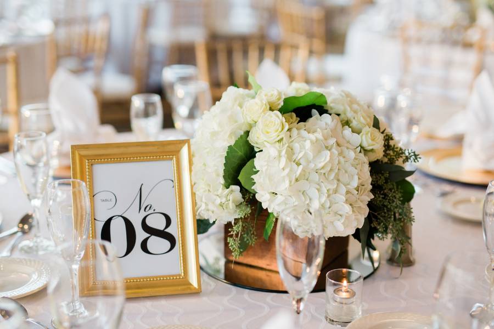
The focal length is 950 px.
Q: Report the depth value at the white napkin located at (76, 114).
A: Roughly 206 centimeters.
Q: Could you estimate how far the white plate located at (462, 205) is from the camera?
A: Roughly 181 centimeters.
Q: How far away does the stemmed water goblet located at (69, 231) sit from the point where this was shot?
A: Roughly 134 centimeters.
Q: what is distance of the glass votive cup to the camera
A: Roughly 137 centimeters.
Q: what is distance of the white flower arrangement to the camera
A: Roughly 137 centimeters.
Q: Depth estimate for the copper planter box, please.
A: Roughly 150 centimeters.
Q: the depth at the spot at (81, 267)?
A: Roughly 135 centimeters.
